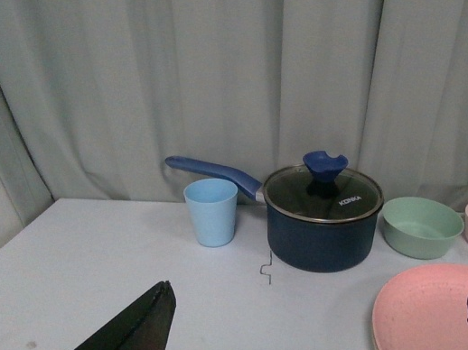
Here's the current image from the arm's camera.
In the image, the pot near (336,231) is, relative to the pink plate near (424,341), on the left.
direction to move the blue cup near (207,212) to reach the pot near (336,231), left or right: right
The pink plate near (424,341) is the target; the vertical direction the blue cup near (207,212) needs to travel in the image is down.
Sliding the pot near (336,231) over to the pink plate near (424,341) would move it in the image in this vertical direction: down.
